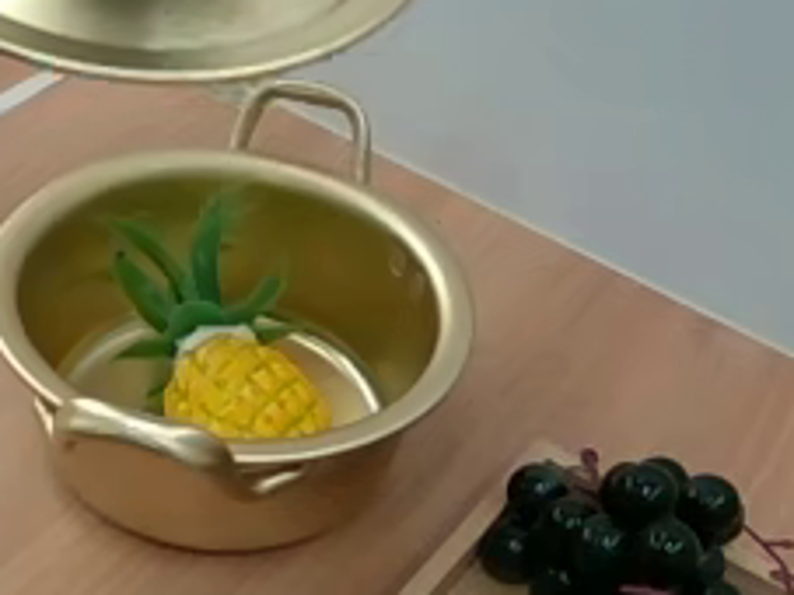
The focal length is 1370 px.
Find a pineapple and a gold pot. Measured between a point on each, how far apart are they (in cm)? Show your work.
Pineapple: pixel (229, 386), depth ≈ 45.2 cm
Gold pot: pixel (376, 302), depth ≈ 52.3 cm
Difference across the image ≈ 5.8 cm
Depth difference = 52.3 - 45.2 = 7.1 cm
Total distance = √(difference across the image² + depth difference²) = √(5.8² + 7.1²) = 9.2 cm
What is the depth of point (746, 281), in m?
0.596
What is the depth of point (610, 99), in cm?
58.4
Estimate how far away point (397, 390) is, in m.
0.511
